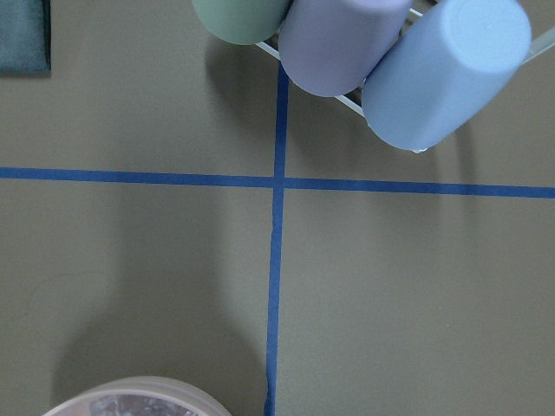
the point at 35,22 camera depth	35.9 cm
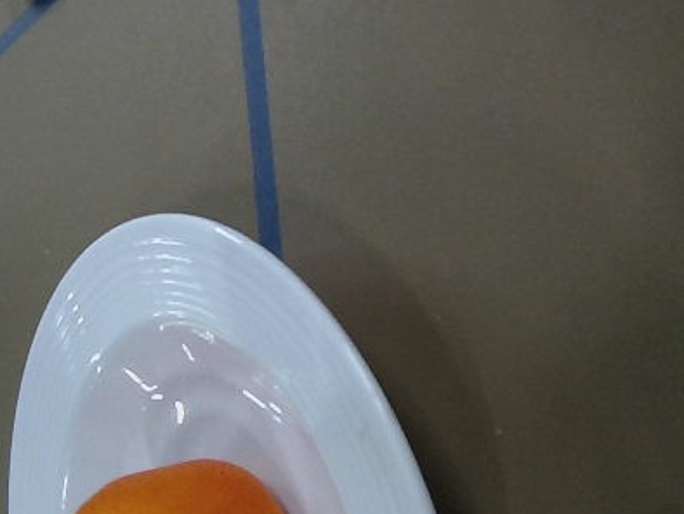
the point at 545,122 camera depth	17.9 cm
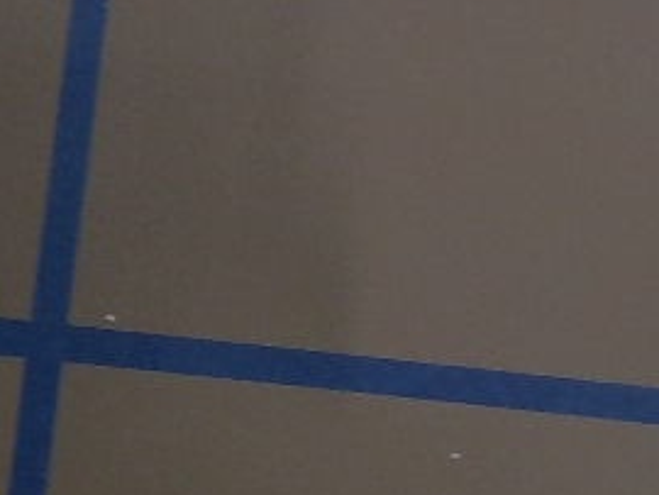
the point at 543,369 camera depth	30.7 cm
